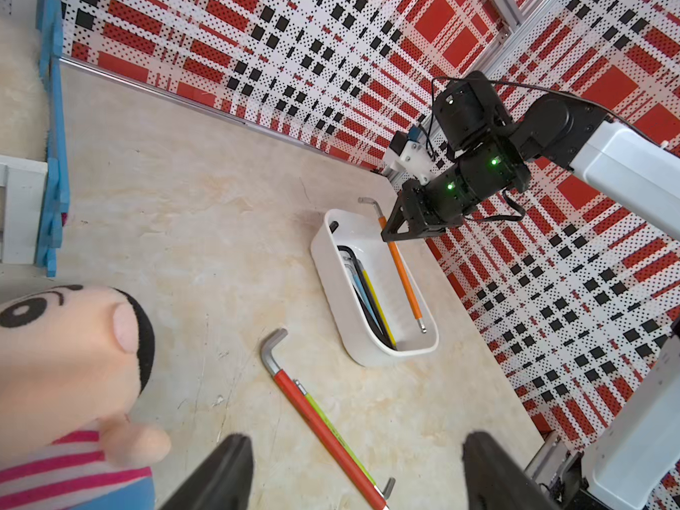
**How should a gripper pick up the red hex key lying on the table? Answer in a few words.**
Pinch across its long red shaft.

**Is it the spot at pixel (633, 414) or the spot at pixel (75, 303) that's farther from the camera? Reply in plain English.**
That would be the spot at pixel (633, 414).

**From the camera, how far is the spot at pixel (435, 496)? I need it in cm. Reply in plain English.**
It's 41.3 centimetres away.

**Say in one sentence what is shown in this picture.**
A black and white robot arm holds its gripper at an orange hex key over a white container on a table, with more hex keys and a plush doll nearby.

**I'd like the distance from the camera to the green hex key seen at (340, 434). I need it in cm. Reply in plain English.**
Depth: 38.4 centimetres.

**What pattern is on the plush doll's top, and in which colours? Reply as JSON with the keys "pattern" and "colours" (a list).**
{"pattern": "stripes", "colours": ["pink", "white"]}

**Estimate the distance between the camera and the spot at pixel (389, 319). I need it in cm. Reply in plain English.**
Estimated at 58.1 centimetres.

